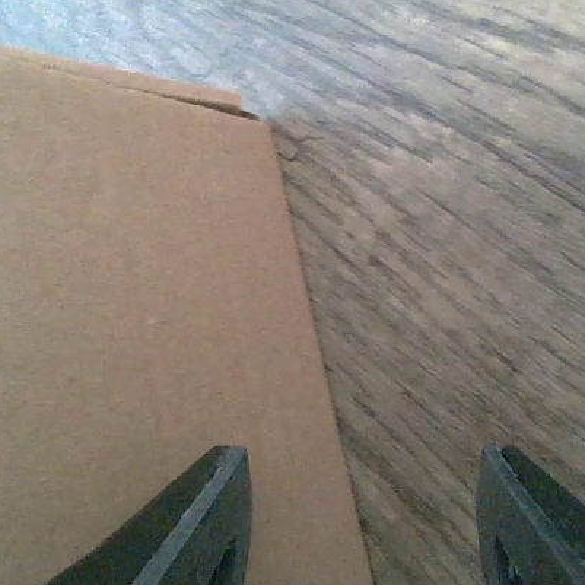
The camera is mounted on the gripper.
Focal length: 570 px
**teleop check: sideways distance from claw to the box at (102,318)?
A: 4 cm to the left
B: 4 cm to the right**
A

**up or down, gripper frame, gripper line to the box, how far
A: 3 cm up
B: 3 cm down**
A

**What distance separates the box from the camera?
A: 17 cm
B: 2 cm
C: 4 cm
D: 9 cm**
D

